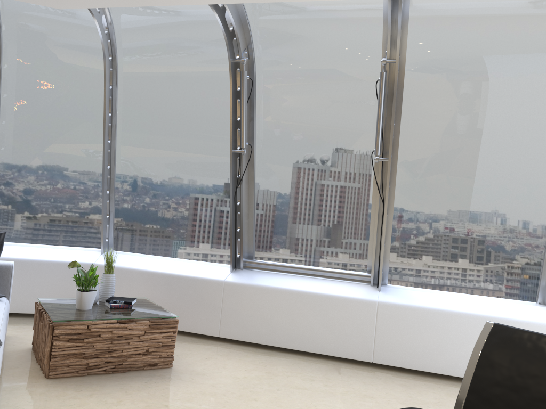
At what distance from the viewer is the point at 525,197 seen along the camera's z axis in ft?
14.3

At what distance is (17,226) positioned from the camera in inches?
214

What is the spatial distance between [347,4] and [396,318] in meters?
2.85

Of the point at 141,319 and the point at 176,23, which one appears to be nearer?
the point at 141,319

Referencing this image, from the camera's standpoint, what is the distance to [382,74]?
419cm

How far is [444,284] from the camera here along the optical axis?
4.76m

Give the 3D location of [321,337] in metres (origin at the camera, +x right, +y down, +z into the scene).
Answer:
(0.46, 1.28, 4.55)

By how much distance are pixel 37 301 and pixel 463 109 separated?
4.74m

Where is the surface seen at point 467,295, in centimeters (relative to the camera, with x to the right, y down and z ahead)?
(193, 90, 469)

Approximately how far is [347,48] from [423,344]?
2.82m

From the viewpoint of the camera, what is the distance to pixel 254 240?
5.22 m

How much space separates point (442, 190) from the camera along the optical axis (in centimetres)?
456

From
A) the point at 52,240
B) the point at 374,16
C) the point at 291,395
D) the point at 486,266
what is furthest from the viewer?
the point at 52,240

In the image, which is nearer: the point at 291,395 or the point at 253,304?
the point at 291,395

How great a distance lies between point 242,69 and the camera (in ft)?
15.0

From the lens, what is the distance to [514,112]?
13.9 ft

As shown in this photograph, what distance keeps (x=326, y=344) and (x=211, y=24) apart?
3.29 m

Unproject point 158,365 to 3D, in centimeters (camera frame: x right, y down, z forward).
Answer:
(-93, 130, 384)

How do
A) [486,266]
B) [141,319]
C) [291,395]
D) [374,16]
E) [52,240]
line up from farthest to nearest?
[52,240] → [486,266] → [374,16] → [141,319] → [291,395]

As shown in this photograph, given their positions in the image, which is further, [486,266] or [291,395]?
[486,266]

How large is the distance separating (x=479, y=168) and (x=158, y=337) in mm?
3241

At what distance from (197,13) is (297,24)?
97 centimetres

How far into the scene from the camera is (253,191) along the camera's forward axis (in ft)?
16.6
